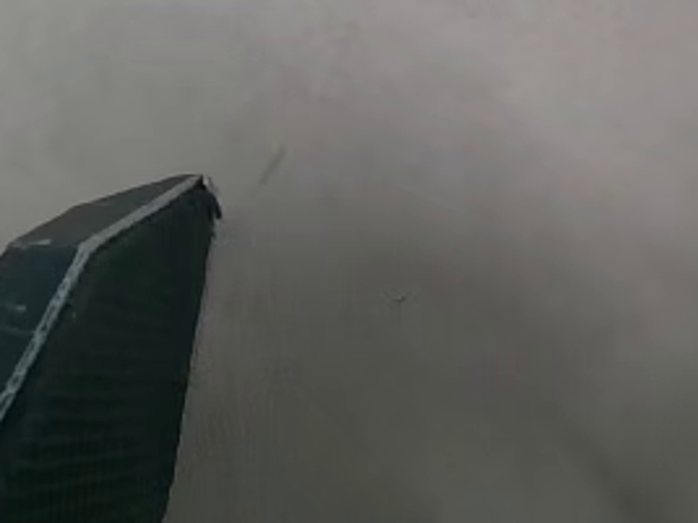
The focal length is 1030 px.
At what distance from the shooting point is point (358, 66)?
0.12 m

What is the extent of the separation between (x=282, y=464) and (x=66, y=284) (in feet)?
0.11

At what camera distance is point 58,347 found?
0.231 ft

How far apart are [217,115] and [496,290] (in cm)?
3.6

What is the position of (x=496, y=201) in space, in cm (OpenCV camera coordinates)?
(1.6, -0.6, 10.8)

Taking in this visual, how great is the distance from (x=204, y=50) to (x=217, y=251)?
0.99 inches

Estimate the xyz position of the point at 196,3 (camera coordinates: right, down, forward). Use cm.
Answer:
(-1.7, -3.0, 12.0)

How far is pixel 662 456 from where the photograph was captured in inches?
3.75

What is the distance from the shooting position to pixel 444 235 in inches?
4.20

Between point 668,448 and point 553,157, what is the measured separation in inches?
1.29

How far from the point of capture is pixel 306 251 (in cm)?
10.7

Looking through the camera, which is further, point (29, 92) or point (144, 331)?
point (29, 92)

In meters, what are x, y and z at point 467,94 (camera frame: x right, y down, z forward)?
(0.013, -0.019, 0.113)

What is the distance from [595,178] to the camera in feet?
0.36

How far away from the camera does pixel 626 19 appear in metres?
0.12

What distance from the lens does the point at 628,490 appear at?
9.4cm

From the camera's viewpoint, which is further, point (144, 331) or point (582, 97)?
point (582, 97)

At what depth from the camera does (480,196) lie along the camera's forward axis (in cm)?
10.8
